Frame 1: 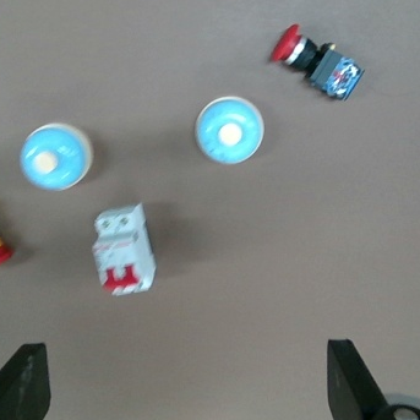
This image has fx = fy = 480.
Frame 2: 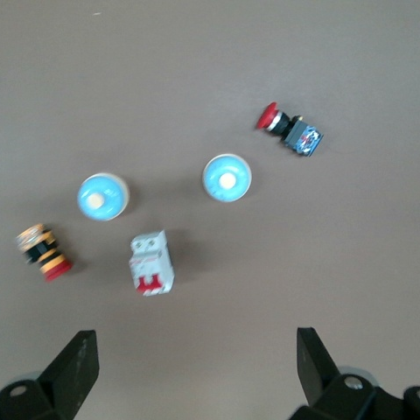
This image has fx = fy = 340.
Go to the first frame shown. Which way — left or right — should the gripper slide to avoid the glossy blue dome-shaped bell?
right
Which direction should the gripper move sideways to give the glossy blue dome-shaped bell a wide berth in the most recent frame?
right
